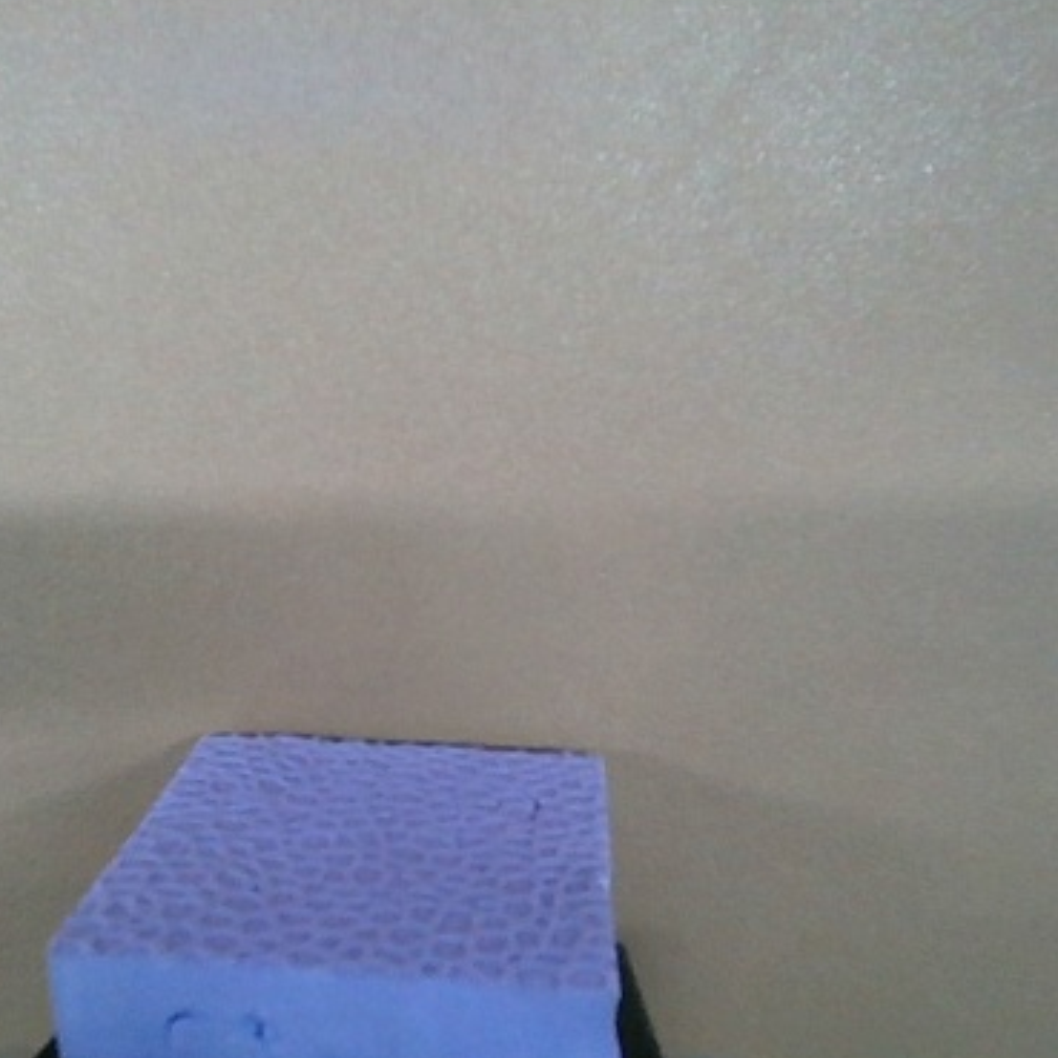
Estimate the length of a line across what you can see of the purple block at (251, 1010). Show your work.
True size ≈ 5.7 cm
Endpoints: (55, 1010), (615, 1010)
Size in pixels = 615 − 55 = 560 px
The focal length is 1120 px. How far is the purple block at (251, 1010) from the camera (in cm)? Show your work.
Depth = focal length × true size ÷ size in pixels = 1120 × 5.7 ÷ 560 = 11.4 cm
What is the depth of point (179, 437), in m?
0.153
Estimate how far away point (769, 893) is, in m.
0.168
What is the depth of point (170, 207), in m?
0.146
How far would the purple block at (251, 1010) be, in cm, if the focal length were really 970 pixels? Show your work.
Depth = focal length × true size ÷ size in pixels = 970 × 5.7 ÷ 560 = 9.9 cm
